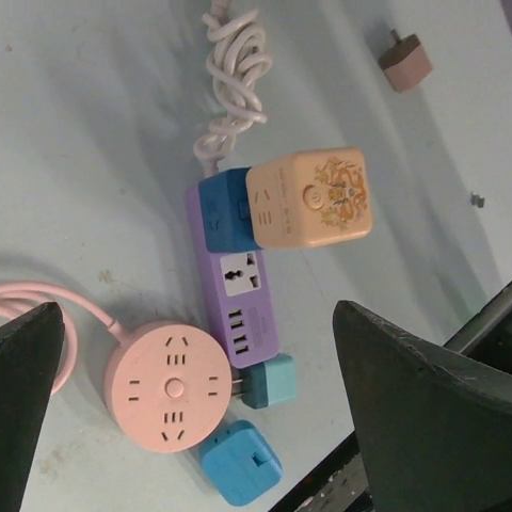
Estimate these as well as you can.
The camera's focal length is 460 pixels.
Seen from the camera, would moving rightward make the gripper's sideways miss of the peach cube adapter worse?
no
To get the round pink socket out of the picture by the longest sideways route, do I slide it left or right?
right
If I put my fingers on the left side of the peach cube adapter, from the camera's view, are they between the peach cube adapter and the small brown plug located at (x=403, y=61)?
no
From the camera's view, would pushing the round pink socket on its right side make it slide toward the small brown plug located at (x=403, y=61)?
no
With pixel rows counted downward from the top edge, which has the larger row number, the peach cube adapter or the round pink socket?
the round pink socket
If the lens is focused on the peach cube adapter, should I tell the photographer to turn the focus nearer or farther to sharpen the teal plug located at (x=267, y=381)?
farther
